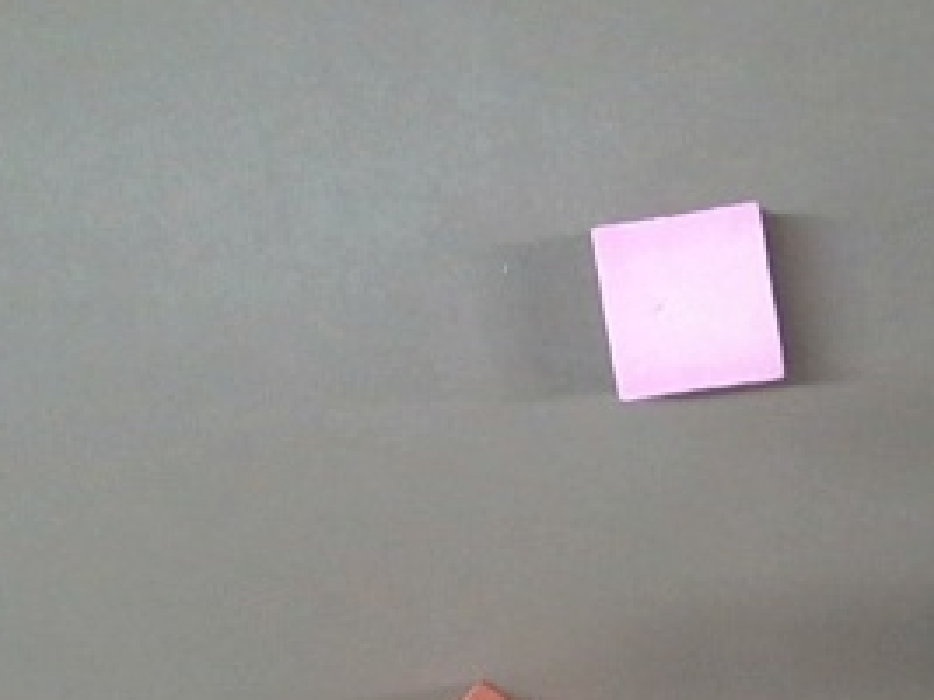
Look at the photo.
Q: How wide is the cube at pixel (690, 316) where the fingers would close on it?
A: My estimate is 5.8 centimeters.
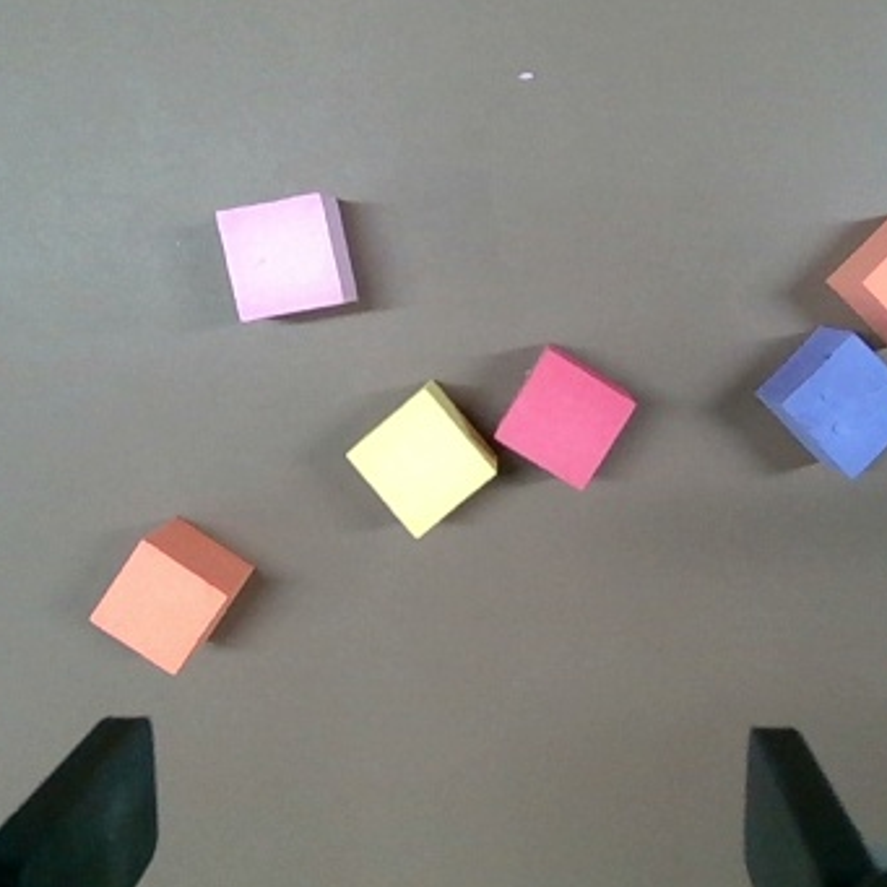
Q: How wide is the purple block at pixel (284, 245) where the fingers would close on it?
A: My estimate is 6.8 centimeters.
